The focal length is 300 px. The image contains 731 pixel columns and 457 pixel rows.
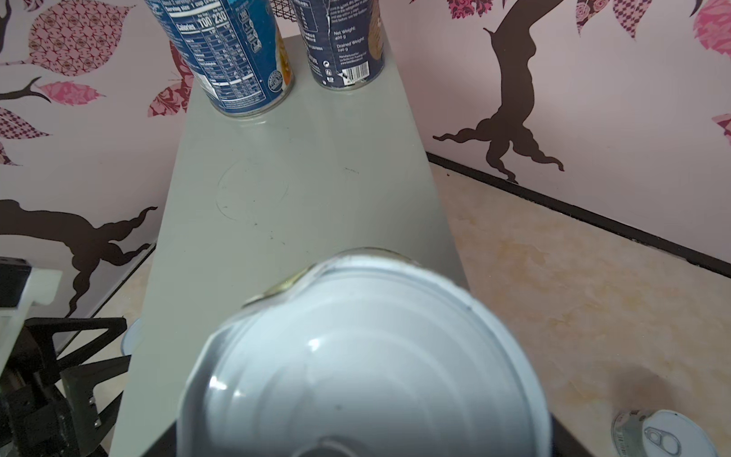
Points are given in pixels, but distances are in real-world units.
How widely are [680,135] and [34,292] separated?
29.76 inches

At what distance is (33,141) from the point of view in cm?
46.2

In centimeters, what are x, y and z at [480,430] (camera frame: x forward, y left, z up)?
(6.2, -2.2, -3.7)

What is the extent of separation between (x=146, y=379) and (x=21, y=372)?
17.7 cm

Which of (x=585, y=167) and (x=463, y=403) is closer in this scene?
(x=463, y=403)

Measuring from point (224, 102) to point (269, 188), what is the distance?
0.09 meters

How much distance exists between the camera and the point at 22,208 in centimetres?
48.8

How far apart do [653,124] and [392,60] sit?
0.42 m

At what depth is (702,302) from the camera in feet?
1.58

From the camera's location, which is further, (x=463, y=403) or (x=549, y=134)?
(x=549, y=134)

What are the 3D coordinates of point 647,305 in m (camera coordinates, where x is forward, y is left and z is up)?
(0.488, -0.443, -0.111)

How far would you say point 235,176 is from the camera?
243 mm

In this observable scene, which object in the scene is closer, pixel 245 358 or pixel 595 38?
pixel 245 358

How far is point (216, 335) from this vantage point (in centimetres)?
6.5

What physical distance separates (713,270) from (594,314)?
0.22m

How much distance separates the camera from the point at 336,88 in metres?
0.27

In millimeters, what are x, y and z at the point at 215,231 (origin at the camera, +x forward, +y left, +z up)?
(222, 110, -1)

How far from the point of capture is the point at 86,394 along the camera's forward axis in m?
0.25

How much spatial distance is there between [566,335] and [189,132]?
22.36 inches

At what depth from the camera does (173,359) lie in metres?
0.18

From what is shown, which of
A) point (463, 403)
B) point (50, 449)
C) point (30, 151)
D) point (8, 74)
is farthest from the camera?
point (30, 151)

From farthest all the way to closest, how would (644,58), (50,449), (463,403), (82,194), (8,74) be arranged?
(82,194)
(8,74)
(644,58)
(50,449)
(463,403)

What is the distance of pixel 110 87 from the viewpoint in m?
0.51
